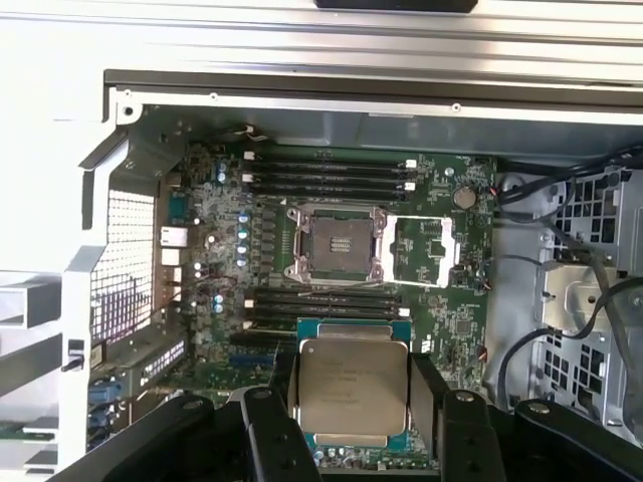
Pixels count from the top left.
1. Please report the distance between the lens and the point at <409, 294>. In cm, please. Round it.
Looking through the camera, the point at <409, 294> is about 38 cm away.
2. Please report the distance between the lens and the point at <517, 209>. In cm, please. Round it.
Looking through the camera, the point at <517, 209> is about 39 cm away.
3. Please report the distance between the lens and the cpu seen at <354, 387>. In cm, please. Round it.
Looking through the camera, the cpu seen at <354, 387> is about 16 cm away.
